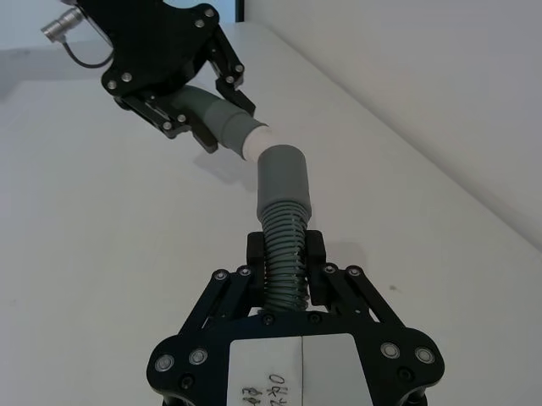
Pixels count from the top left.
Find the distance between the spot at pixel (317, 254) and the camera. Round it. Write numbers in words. Six inches.
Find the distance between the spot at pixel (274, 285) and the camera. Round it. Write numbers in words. Six inches.
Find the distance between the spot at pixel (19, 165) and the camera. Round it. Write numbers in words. Fifteen inches.
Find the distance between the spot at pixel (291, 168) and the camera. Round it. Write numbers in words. Seven inches.
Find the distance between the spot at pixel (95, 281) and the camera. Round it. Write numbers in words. Twelve inches.
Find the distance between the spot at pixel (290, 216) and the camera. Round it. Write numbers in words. Seven inches.
